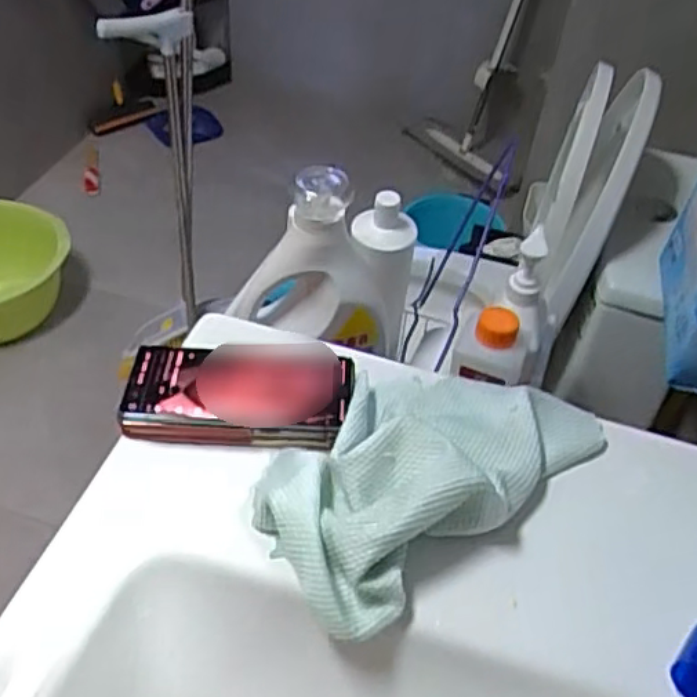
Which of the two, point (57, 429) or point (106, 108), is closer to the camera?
point (57, 429)

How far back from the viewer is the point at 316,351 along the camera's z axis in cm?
55.5

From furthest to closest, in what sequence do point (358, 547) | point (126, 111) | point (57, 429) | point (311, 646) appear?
point (126, 111) > point (57, 429) > point (311, 646) > point (358, 547)

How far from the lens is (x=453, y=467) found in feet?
1.544

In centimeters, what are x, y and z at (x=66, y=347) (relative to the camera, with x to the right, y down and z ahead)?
(-61.6, -0.3, 168.6)

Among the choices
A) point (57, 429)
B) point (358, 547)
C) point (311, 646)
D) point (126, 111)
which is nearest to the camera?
point (358, 547)

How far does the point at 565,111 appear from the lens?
4.759ft

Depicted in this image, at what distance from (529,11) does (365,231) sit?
4.260 feet

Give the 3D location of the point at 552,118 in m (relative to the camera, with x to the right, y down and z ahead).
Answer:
(0.388, -0.438, 1.463)

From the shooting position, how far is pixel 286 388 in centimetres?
54.3

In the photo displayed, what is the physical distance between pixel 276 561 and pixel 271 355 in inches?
5.91

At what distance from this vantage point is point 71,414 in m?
1.608

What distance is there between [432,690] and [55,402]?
1.331 m

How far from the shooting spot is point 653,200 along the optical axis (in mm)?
1077

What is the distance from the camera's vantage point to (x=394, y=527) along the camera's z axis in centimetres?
44.6

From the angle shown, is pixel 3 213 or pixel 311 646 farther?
pixel 3 213

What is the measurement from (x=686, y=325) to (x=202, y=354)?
0.492 meters

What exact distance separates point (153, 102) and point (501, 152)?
1051 millimetres

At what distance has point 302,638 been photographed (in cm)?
48.7

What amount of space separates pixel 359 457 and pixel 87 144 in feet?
6.410

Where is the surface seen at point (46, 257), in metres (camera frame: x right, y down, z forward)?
(-0.654, -0.197, 1.667)

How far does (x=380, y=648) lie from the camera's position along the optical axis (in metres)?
0.464

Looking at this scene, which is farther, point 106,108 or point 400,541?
point 106,108
